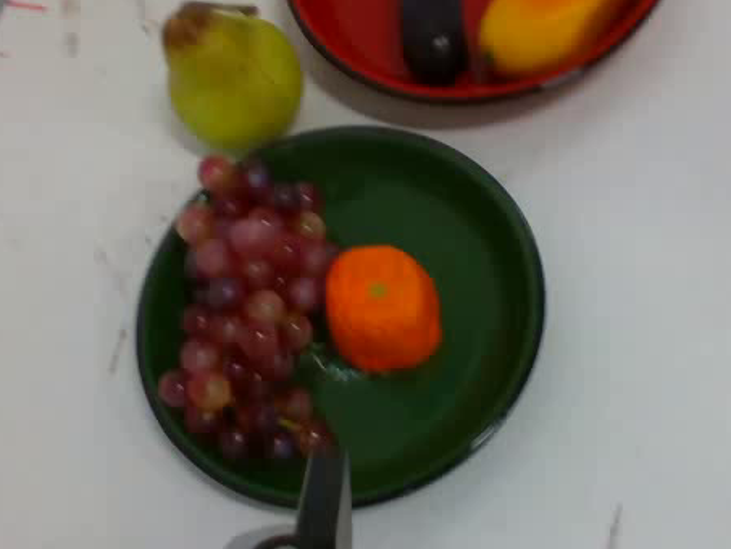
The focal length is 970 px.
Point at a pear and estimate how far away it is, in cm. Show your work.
Pixel: (236, 76)
Endpoints: (233, 7), (233, 149)
Size in the image = 149 - 7 = 142 px
Physical size: about 8.0 cm
Distance = focal length * physical size / size in the image = 970 * 8.0 / 142 = 54.6 cm
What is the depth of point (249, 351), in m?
0.509
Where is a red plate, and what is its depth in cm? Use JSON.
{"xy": [344, 7], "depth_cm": 63.4}
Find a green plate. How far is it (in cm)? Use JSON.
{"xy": [401, 189], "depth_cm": 56.5}
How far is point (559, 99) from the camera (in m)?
0.588
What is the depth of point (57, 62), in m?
0.661
